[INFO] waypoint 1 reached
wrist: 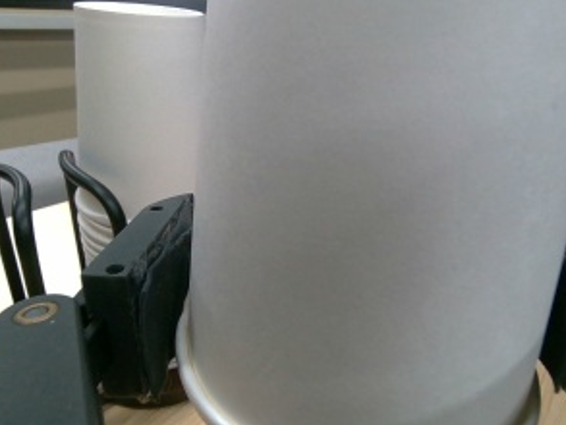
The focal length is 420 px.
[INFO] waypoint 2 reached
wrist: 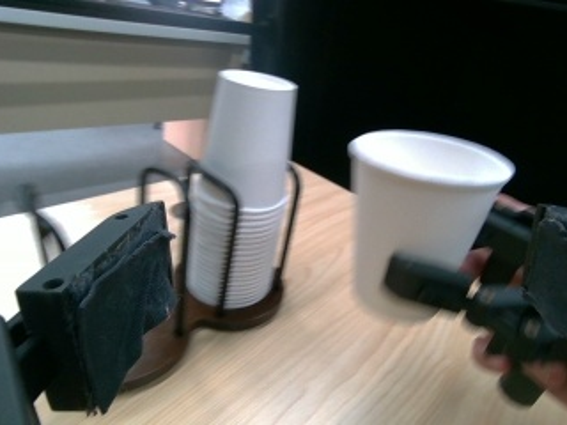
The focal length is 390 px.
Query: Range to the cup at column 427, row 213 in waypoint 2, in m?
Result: 0.173 m
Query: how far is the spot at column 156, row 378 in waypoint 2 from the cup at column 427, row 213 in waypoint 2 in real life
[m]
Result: 0.223 m
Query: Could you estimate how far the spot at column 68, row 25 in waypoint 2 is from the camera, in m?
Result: 1.277 m
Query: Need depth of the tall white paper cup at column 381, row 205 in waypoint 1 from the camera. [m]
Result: 0.053 m
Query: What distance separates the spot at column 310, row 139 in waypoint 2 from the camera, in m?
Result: 1.389 m
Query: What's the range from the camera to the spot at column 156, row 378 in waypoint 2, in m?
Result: 0.279 m
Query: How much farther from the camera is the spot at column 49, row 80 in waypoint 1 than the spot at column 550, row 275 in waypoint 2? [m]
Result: 1.239 m
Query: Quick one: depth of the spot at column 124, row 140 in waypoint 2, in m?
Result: 2.241 m
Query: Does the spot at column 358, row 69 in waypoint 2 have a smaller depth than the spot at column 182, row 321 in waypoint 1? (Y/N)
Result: N
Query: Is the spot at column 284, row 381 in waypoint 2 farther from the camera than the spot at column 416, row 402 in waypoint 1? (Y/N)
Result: Y
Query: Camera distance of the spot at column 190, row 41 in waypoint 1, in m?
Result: 0.181 m
